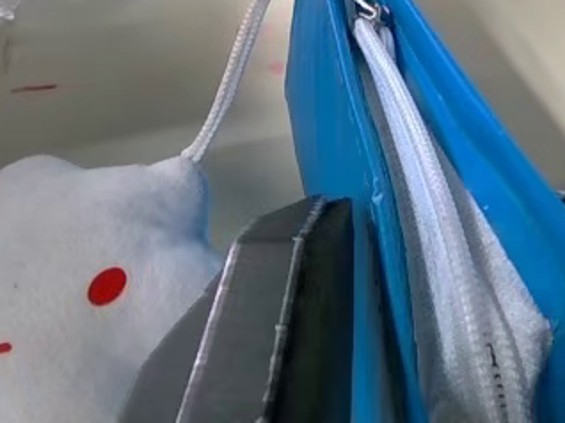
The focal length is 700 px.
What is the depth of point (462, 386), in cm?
7.2
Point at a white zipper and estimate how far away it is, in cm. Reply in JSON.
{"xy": [423, 237], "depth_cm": 8.7}
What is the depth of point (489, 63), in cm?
24.1
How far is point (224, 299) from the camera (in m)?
0.067
